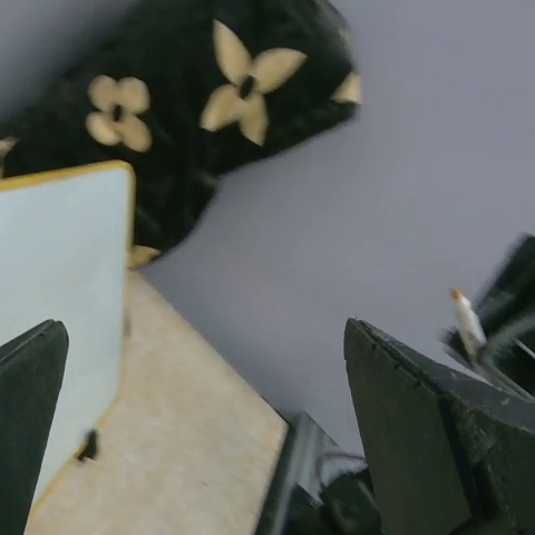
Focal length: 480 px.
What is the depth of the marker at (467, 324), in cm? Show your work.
True size ~ 3.7 cm
Endpoints: (454, 289), (477, 349)
Size in the image = sqrt((477 - 454)**2 + (349 - 289)**2) = 64 px
Depth = focal length * true size / size in the image = 480 * 3.7 / 64 = 27.8 cm
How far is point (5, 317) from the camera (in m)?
0.33
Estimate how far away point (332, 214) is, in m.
0.84
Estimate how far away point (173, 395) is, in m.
0.70
